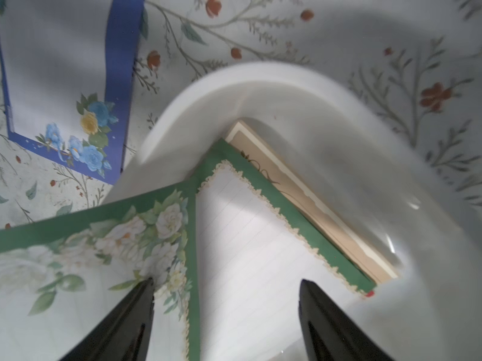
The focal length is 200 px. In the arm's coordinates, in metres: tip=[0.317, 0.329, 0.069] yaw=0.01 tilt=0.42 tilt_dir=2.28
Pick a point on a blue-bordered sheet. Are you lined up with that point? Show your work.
Blue-bordered sheet: pixel (57, 78)
Going straight down, the gripper lands at: (249, 244)
Gap right in the image ≈ -0.168 m
Gap up in the image ≈ 0.116 m
Image right, in the arm's axes = (cos(yaw), sin(yaw)) = (cos(0.01), sin(0.01)) = (1.000, 0.010)
Image up, in the arm's axes = (-sin(yaw), cos(yaw)) = (-0.010, 1.000)
Move = gap right × image right + gap up × image up = -0.168 × (1.000, 0.010) + 0.116 × (-0.010, 1.000) = (-0.169, 0.114) m
Target = tip + move = (0.317, 0.329) + (-0.169, 0.114) = (0.148, 0.443) m
Distance to move = √((-0.169)² + 0.114²) = 0.204 m
Lined up (within 0.02 m)? 0.204 ≥ 0.02, so no
